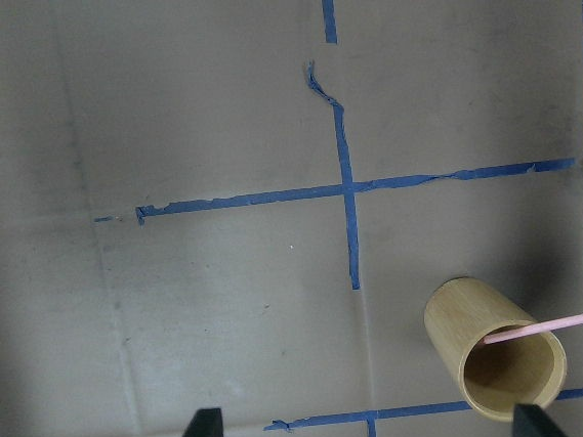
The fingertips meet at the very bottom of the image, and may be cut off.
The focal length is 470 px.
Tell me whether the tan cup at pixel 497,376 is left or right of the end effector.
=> right
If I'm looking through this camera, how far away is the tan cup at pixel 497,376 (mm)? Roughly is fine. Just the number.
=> 423
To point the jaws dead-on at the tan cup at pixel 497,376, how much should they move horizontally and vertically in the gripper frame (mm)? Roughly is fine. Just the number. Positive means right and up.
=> (136, -83)
